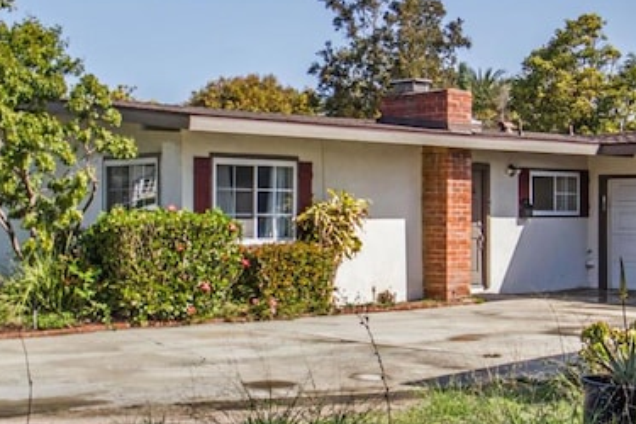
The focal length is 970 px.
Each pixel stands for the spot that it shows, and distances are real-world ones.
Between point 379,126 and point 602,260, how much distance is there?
6366mm

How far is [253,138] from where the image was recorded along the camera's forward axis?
14.3m

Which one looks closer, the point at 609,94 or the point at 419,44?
the point at 609,94

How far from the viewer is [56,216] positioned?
1241 cm

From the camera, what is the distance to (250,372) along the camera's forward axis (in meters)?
8.99

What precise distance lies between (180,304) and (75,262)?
1.45 metres

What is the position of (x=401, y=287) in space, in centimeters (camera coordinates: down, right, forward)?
(124, 137, 1598)

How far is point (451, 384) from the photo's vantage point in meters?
7.61

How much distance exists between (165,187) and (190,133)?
2.94 ft

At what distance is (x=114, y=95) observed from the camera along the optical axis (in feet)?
45.2

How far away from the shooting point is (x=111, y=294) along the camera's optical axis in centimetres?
1277

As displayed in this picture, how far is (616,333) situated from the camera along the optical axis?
20.3ft

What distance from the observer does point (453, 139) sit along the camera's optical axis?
15623 millimetres

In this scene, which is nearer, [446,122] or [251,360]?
[251,360]

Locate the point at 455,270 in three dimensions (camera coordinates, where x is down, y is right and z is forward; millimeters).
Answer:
(974, 2285, 16084)

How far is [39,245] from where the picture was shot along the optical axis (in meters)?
12.5

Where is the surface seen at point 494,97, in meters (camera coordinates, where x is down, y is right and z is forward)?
(-4.61, 7.10, 38.83)

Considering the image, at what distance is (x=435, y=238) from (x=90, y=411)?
9.59 m

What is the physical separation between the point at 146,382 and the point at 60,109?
621 centimetres

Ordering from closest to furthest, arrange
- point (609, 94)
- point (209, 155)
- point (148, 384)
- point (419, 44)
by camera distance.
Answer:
point (148, 384) < point (209, 155) < point (609, 94) < point (419, 44)

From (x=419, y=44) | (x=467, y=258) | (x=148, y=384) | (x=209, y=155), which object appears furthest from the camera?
(x=419, y=44)

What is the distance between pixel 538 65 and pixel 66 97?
70.2ft
